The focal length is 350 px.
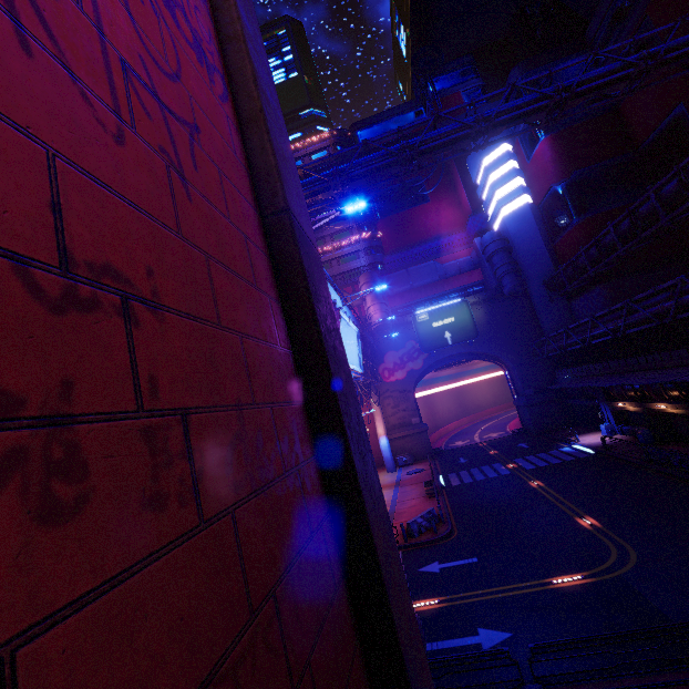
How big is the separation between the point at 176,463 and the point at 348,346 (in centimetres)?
1976

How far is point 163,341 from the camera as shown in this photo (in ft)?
5.27

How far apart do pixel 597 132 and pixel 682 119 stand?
7.52 metres

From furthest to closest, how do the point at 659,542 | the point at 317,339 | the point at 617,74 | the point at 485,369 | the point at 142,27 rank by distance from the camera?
the point at 485,369
the point at 617,74
the point at 659,542
the point at 317,339
the point at 142,27

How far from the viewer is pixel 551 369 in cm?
4404

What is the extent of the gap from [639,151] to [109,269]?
50.9 m

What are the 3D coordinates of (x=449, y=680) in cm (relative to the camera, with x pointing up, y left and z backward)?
(-1003, -311, -1056)

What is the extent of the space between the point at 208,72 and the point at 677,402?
3279 centimetres

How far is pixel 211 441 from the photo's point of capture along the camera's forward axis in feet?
5.71

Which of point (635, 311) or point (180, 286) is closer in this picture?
point (180, 286)

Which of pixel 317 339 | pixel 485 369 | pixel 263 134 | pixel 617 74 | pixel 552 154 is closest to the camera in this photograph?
pixel 317 339

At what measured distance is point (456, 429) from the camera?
67.0m

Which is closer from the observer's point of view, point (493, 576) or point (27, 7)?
point (27, 7)

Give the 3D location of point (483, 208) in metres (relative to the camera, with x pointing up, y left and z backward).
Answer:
(20.28, -20.76, -53.25)

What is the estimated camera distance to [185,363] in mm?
1722

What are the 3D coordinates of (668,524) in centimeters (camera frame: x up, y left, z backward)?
(-805, -1447, -1592)

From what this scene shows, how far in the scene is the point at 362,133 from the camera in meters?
65.6

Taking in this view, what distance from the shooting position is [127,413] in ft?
4.25

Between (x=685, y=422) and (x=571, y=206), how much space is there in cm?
2388

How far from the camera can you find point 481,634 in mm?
12130

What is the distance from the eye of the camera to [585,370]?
3544cm

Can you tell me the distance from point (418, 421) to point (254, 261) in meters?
45.6

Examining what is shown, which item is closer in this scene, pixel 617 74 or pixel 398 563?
pixel 398 563
